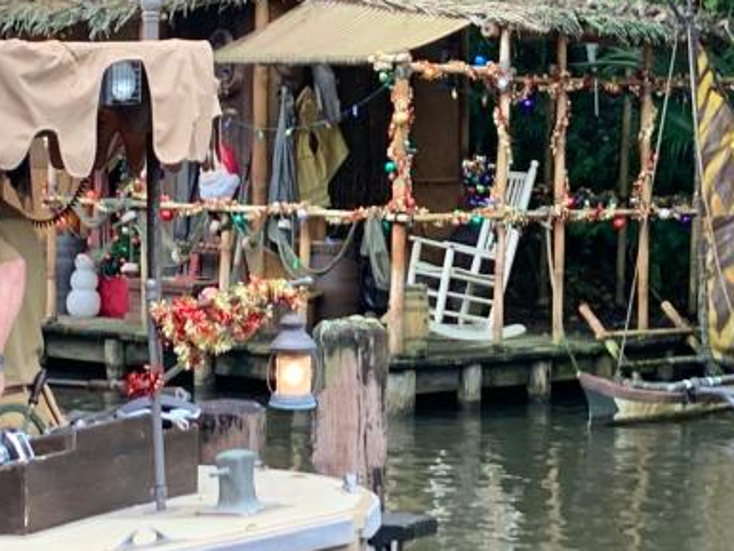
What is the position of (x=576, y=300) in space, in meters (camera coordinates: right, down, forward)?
(2.05, 0.24, 22.29)

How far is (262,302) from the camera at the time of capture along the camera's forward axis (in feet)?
34.3

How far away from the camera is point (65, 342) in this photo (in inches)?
773

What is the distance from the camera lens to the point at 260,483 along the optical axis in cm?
894

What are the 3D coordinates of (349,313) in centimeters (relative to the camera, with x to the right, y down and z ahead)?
(-15, 32, 1955)

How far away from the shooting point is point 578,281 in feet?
74.6

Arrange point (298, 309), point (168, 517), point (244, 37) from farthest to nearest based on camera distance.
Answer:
point (244, 37) → point (298, 309) → point (168, 517)

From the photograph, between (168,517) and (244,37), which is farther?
(244,37)

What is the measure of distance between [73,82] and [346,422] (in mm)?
3888

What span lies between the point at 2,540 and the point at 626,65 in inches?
535

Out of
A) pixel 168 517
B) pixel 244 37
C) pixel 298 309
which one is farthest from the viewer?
pixel 244 37

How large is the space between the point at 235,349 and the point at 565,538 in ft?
17.9

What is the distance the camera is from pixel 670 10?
739 inches

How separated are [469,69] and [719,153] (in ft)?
8.10

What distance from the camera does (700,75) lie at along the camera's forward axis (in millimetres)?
18299

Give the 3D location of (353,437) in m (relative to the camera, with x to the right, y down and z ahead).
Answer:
(-0.07, 0.80, 11.34)

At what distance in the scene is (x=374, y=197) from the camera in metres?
21.9

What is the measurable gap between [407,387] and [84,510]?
952 centimetres

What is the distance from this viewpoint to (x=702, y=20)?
62.4 feet

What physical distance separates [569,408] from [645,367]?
4.68 feet

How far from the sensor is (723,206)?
18543mm

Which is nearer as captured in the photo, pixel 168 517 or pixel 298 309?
pixel 168 517
